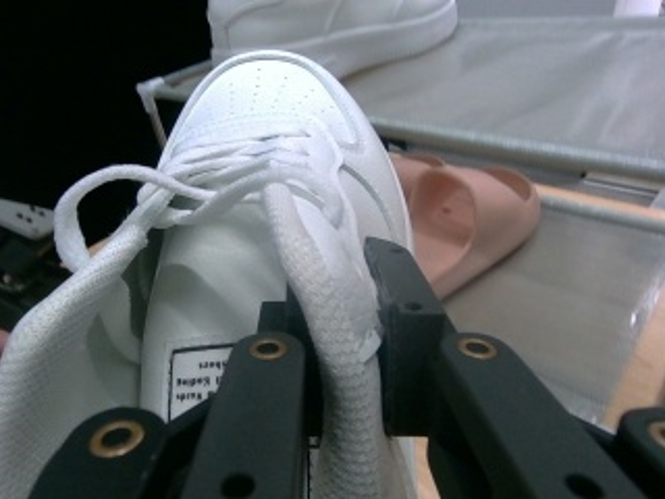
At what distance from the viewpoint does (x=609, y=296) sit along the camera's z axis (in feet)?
1.277

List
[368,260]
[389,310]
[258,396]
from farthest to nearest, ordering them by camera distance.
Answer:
[368,260] > [389,310] > [258,396]

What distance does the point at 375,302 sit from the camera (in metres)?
0.089

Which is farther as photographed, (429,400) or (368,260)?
(368,260)

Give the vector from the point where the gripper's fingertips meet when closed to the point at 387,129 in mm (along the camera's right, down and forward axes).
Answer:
(31, -79, 163)

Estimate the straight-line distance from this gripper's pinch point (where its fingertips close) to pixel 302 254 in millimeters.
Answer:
31

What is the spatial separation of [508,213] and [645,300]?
12.9 cm

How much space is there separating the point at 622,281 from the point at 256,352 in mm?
421

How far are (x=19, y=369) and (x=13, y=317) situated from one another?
0.304 m

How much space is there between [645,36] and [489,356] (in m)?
0.400

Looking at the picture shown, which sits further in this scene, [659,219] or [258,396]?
[659,219]

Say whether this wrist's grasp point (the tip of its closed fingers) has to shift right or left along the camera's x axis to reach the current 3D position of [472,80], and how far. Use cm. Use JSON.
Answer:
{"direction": "right", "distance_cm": 10.1}

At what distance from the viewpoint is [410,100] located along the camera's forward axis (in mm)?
316

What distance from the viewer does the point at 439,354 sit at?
0.073 m

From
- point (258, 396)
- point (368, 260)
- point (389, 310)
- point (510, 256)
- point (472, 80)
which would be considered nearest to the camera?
point (258, 396)

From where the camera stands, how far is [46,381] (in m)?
0.078

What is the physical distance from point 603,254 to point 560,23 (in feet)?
0.696

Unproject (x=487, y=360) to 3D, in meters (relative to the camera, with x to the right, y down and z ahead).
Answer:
(0.023, 0.017, 0.070)

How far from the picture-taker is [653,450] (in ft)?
0.181

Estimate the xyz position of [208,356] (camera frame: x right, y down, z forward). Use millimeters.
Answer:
(-28, 24, 100)

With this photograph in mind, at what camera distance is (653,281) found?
39.7 centimetres

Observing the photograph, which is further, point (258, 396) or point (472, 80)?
point (472, 80)

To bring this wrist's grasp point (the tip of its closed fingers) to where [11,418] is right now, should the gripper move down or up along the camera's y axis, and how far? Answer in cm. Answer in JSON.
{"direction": "down", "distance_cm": 2.2}

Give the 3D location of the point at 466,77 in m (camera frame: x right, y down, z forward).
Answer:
(0.100, -0.129, 0.345)

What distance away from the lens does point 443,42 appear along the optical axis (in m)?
0.437

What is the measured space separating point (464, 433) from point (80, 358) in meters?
0.073

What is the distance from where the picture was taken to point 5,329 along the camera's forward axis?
12.48 inches
